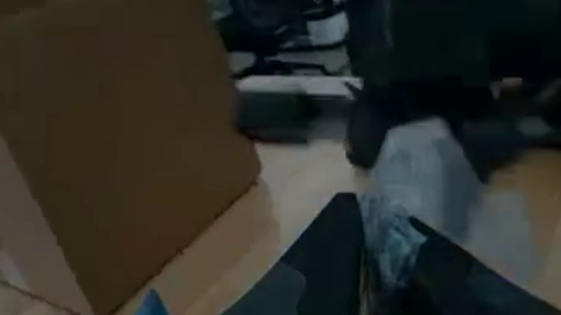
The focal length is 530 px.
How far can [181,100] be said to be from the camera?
0.531 metres

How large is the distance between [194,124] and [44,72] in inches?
6.52

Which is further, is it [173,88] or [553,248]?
[173,88]

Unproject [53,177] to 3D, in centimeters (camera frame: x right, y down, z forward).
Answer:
(-18.3, 1.5, 43.7)

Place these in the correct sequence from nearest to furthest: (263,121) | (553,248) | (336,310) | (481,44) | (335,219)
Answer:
1. (336,310)
2. (335,219)
3. (481,44)
4. (263,121)
5. (553,248)

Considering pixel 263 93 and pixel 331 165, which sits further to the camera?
pixel 331 165

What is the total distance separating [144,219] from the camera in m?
0.514

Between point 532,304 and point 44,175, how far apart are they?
42.8 centimetres

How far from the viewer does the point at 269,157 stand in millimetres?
708

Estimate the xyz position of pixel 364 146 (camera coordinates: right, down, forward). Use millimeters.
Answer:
(38, -5, 238)

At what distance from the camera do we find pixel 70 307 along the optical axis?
0.508 meters

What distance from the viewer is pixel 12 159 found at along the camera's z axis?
41.3cm

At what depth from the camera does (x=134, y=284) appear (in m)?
0.514

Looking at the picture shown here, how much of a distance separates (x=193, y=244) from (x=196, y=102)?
0.491ft

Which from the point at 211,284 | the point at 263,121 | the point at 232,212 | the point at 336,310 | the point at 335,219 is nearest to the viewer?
the point at 336,310

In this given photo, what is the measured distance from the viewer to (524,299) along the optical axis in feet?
0.206

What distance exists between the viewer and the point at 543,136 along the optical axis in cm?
22.9

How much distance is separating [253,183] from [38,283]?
246mm

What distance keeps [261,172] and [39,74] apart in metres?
0.318

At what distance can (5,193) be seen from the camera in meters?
0.457

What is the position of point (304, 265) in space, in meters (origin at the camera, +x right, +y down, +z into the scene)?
(0.003, 0.015, 0.074)

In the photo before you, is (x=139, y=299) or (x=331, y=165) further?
(x=331, y=165)

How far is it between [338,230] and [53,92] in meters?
0.395
